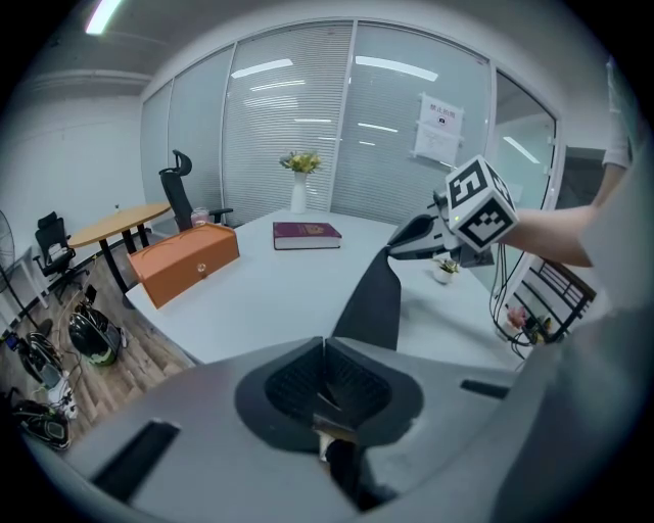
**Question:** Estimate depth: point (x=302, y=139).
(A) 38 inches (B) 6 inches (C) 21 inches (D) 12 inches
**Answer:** (A)

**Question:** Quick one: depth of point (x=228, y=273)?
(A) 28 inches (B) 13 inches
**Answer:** (B)

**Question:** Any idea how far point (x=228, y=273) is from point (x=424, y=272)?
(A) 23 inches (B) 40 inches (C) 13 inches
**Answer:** (A)

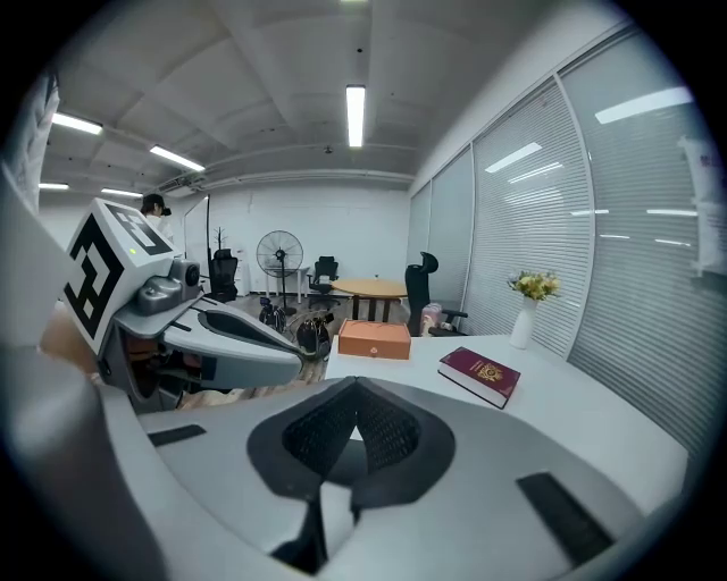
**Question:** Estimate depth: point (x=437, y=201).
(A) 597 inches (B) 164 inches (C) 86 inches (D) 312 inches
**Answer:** (C)

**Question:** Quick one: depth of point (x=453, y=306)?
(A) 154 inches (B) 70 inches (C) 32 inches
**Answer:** (B)

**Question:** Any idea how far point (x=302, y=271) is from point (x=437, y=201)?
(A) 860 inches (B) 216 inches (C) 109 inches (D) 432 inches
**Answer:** (C)

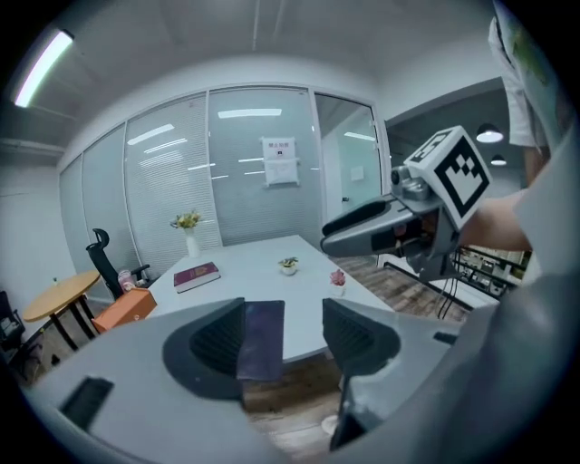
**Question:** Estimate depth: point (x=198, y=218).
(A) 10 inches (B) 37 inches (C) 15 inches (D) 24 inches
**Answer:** (B)

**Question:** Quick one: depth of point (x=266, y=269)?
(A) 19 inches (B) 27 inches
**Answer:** (B)

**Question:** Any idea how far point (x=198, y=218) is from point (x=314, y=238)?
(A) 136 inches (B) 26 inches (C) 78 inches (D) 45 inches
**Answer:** (D)

